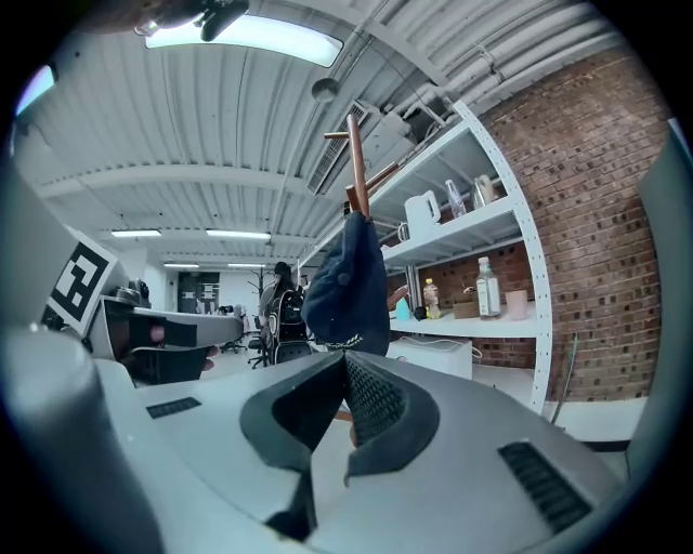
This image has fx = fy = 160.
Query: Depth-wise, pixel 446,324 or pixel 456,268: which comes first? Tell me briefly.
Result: Looks like pixel 446,324.
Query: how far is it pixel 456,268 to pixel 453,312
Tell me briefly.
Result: Looks like 42.7 cm.
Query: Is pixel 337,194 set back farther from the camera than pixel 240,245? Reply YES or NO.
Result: NO
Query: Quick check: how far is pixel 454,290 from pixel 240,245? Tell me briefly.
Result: Best guess: 482.8 cm.
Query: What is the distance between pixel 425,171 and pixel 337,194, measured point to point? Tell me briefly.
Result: Close to 147.1 cm.
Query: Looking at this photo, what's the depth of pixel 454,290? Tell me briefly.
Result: Approximately 116.8 cm.
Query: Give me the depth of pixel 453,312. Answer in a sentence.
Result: The depth is 90.0 cm.
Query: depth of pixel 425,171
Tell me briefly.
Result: Estimated at 79.1 cm.
